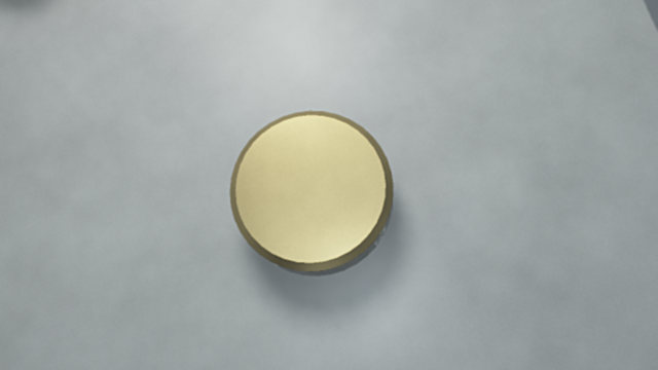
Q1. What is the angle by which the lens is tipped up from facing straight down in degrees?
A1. 13°

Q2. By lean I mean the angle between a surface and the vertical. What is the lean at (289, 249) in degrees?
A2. 90°

